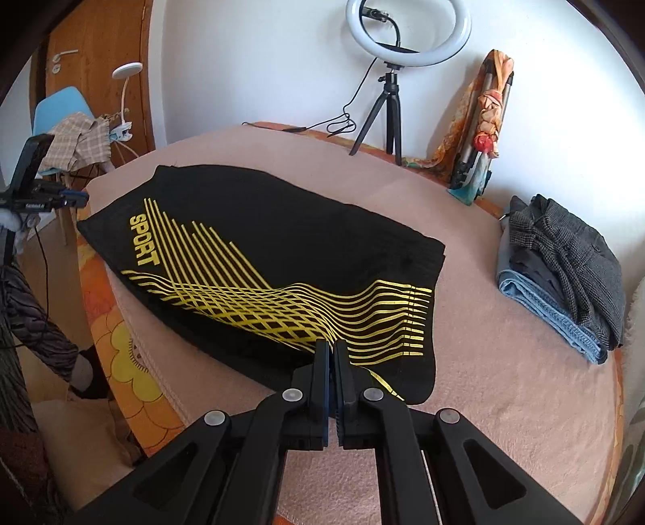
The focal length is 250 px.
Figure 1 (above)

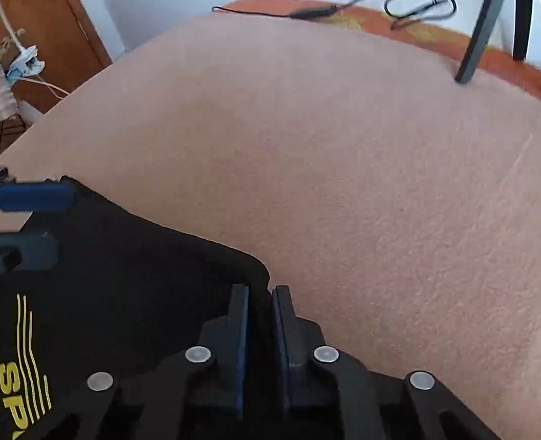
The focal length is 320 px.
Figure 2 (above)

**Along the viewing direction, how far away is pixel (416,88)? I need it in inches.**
8.5 inches

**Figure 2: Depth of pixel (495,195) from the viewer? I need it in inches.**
5.8 inches

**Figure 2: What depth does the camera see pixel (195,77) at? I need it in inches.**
11.3 inches

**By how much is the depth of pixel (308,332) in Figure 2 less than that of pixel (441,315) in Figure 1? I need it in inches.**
4.4 inches

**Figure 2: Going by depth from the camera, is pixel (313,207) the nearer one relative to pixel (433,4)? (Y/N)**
Y

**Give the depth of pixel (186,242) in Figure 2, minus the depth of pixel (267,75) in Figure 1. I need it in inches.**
-17.6 inches

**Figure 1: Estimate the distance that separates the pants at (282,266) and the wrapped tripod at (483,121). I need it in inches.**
16.1 inches

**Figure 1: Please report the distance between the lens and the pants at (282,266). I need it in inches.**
8.2 inches

